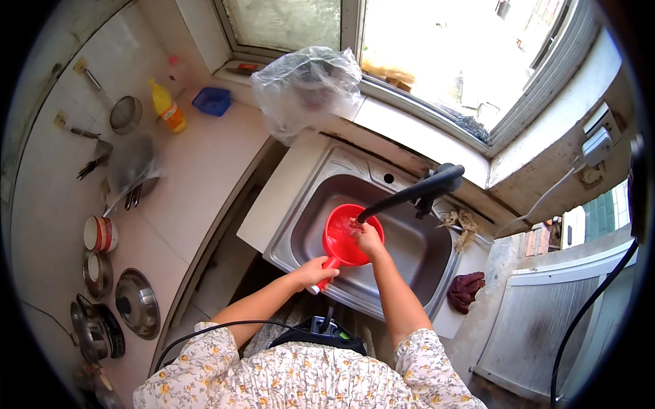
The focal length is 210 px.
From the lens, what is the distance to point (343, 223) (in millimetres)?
625

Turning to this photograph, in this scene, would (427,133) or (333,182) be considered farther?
(333,182)

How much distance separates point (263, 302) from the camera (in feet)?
1.178

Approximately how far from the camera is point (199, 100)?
717 millimetres

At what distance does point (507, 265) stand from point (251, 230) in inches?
74.53

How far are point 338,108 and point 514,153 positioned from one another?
19.43 inches

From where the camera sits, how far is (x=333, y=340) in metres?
0.372

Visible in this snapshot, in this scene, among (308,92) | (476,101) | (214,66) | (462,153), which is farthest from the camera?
(476,101)

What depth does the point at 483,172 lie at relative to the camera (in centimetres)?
48.2

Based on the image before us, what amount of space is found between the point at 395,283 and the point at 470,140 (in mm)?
453

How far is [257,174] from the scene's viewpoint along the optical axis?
1048 millimetres

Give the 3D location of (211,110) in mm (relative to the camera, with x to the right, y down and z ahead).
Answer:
(-460, -328, 733)

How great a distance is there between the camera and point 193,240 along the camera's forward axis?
57.4 cm

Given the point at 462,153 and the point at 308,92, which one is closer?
the point at 308,92

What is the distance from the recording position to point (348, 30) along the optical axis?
1.307ft

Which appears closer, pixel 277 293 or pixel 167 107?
pixel 277 293

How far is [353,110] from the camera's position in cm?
54.0

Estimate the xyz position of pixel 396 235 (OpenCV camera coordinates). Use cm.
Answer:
(28.0, 17.0, 76.3)

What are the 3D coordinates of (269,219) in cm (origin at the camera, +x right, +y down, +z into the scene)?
(-15.2, 8.2, 57.7)

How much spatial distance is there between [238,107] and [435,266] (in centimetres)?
93.4

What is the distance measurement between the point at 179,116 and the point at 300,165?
523 millimetres

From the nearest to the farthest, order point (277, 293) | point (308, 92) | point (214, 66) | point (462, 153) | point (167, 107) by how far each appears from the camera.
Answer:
point (277, 293), point (308, 92), point (462, 153), point (167, 107), point (214, 66)

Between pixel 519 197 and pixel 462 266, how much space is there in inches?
10.63
